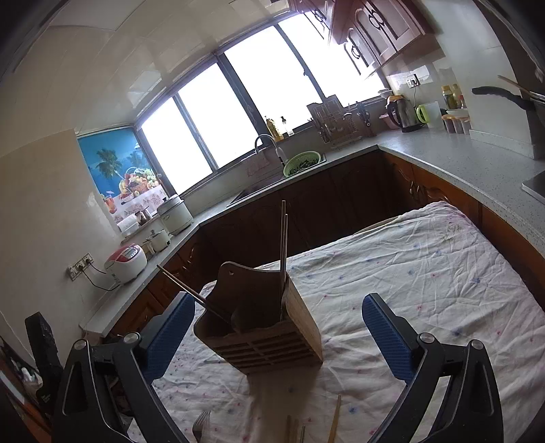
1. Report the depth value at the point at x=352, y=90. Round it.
153 centimeters
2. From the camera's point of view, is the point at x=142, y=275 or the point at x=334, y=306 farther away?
the point at x=142, y=275
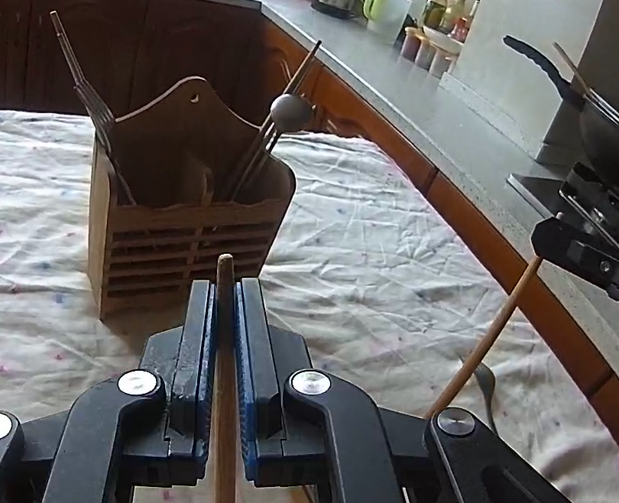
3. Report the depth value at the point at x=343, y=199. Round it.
64 centimeters
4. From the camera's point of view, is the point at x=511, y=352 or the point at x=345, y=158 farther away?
the point at x=345, y=158
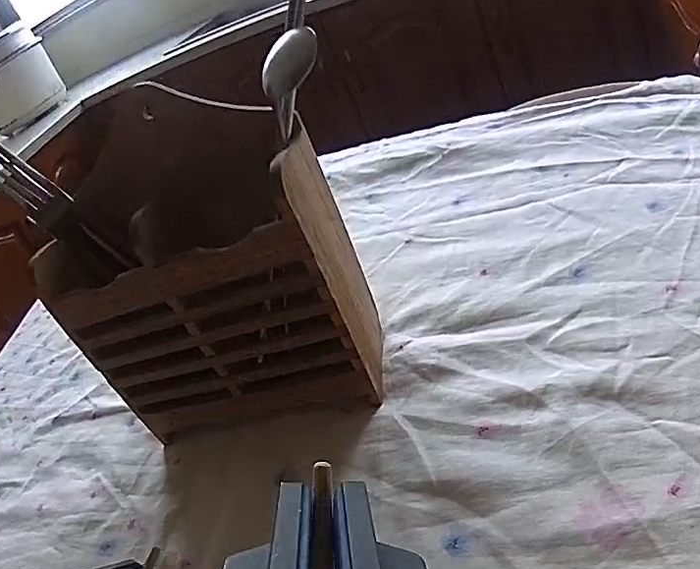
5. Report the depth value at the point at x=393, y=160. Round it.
52 centimeters
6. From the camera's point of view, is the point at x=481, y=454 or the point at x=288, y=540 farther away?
the point at x=481, y=454
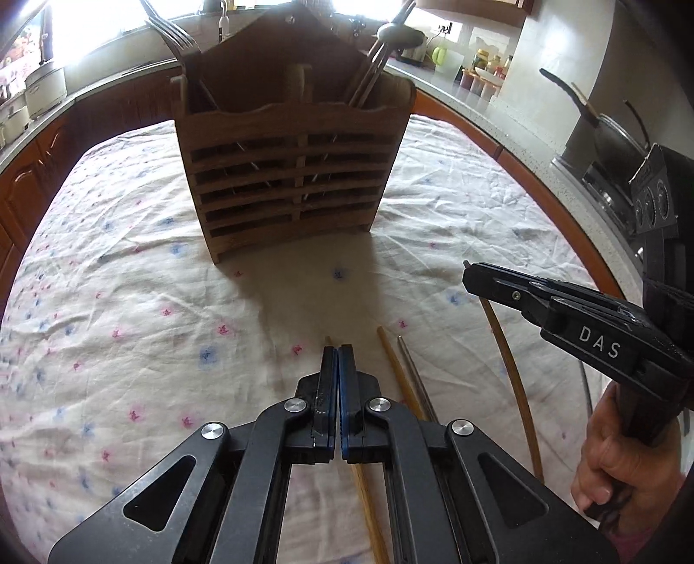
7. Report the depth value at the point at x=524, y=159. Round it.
41 centimeters
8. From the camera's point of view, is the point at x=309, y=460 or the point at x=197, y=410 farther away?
the point at x=197, y=410
